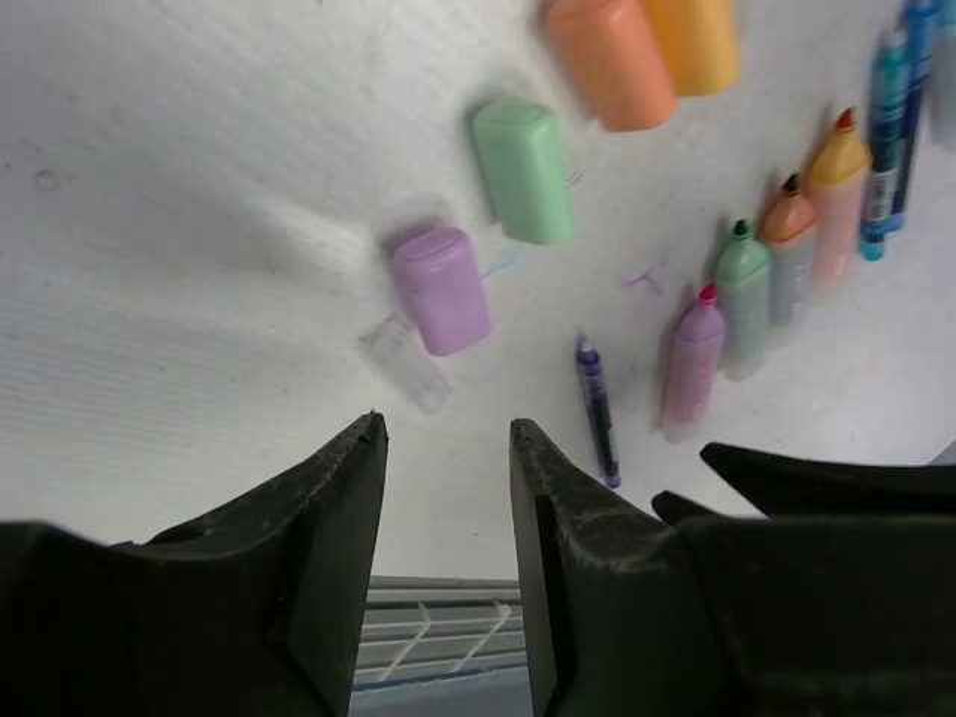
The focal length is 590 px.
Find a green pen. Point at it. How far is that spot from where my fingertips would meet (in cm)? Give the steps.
Where the fingertips would meet: pixel (445, 430), depth ≈ 14.9 cm
Green pen: pixel (516, 133), depth ≈ 15.4 cm
Ahead = object depth - fingertip depth = 15.4 - 14.9 = 0.5 cm
Right of the fingertips ≈ 1.8 cm
Down from the fingertips ≈ -7.7 cm
Straight-line distance = √(ahead² + right² + down²) = √(0.5² + 1.8² + (-7.7)²) = 7.9 cm
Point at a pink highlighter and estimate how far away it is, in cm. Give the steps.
Pixel: (436, 268)
Opposite edges: (405, 302), (480, 281)
Size in the image = √((480 - 405)² + (302 - 281)²) = 78 px
Actual size ≈ 2.4 cm
Distance = focal length · actual size / size in the image = 590 · 2.4 / 78 = 18.2 cm
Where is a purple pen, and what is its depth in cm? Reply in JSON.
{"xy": [589, 359], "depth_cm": 24.7}
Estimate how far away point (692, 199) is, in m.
0.22
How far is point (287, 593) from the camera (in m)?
0.07
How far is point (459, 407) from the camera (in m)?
0.24
